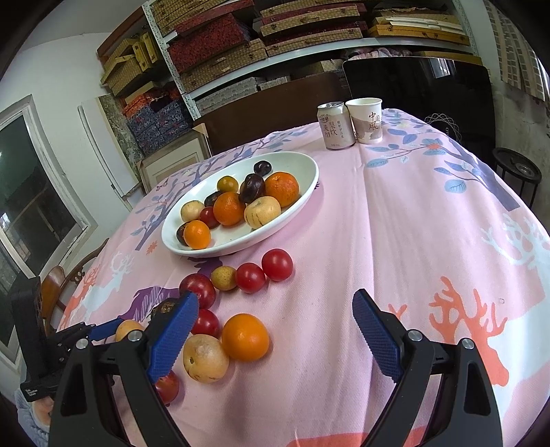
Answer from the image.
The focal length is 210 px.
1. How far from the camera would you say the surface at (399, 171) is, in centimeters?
Approximately 25.2 cm
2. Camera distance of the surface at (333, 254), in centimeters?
Approximately 20.2 cm
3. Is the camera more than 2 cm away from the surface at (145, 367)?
Yes
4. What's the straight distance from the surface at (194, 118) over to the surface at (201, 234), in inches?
Approximately 47.9 in
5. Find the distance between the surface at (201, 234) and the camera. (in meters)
Approximately 0.251 m
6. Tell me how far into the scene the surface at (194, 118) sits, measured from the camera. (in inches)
Approximately 44.3 in
